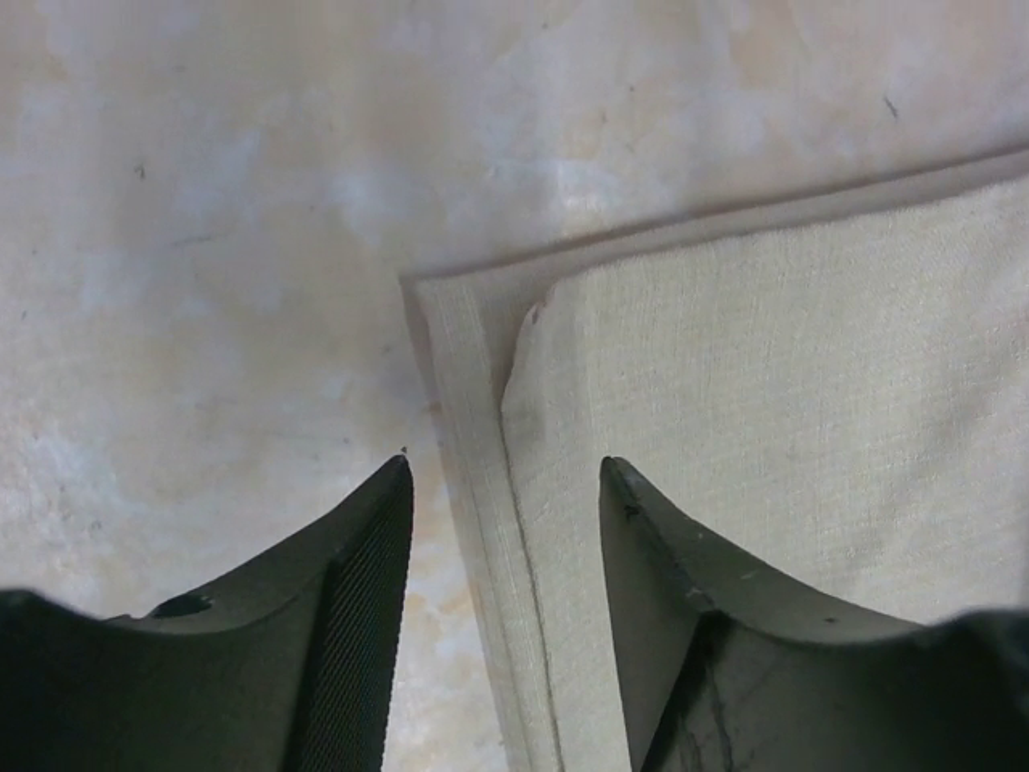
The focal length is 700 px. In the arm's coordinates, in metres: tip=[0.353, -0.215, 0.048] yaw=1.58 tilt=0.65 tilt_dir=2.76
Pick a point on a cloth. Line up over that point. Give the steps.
Cloth: at (867, 361)
Spot straight below the gripper: (473, 430)
Error right in the image ≈ 0.119 m
Error up in the image ≈ 0.011 m
Image right, in the arm's axes = (cos(yaw), sin(yaw)) = (cos(1.58), sin(1.58)) = (-0.009, 1.000)
Image up, in the arm's axes = (-sin(yaw), cos(yaw)) = (-1.000, -0.009)
Move = error right × image right + error up × image up = 0.119 × (-0.009, 1.000) + 0.011 × (-1.000, -0.009) = (-0.012, 0.119) m
Target = tip + move = (0.353, -0.215) + (-0.012, 0.119) = (0.341, -0.096) m
Length of the move = √((-0.012)² + 0.119²) = 0.120 m
Lined up to begin with (within 0.02 m)? 0.120 ≥ 0.02, so no
